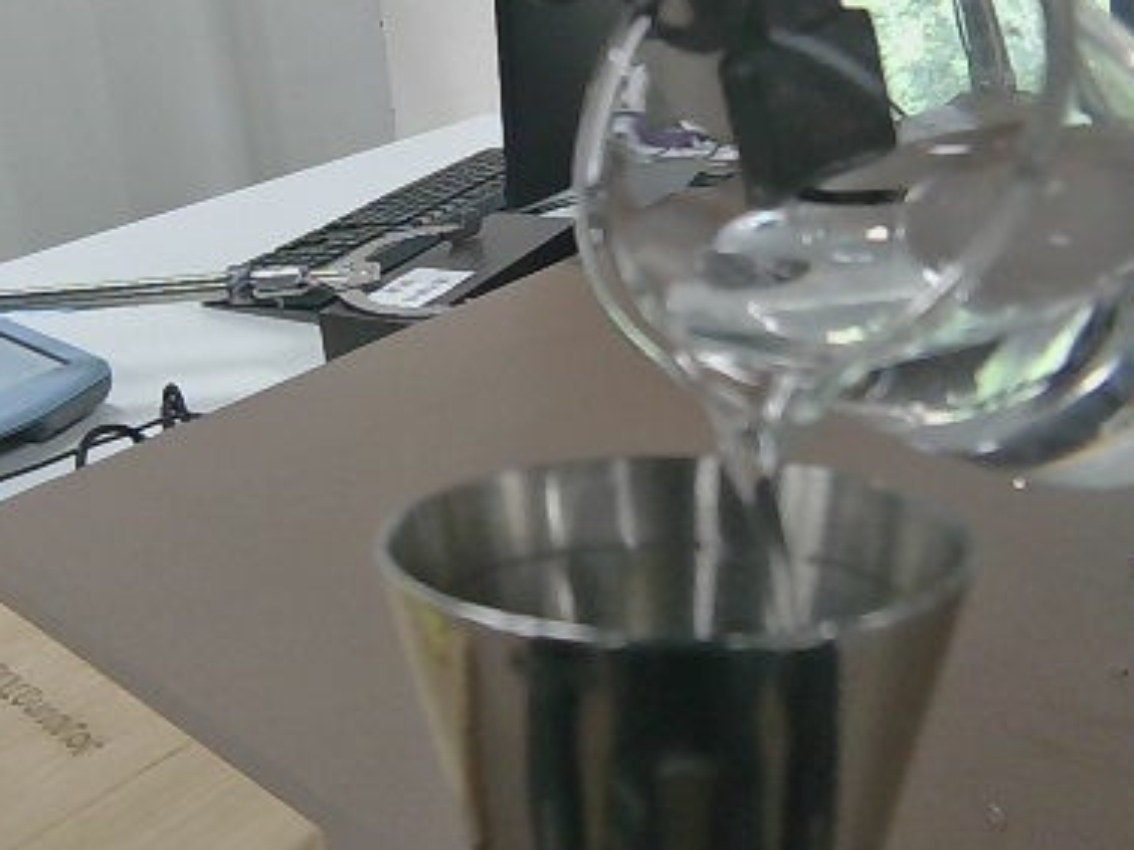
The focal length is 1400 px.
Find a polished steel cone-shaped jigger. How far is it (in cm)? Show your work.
Position in the image: (674, 767)
Opposite edges: (435, 729), (918, 729)
Apparent span = 918 − 435 = 483 px
Actual span ≈ 3.5 cm
Distance = focal length × actual span / apparent span = 1400 × 3.5 / 483 = 10.1 cm
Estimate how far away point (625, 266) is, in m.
0.159
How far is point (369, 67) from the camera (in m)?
2.410
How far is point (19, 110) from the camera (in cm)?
263.8
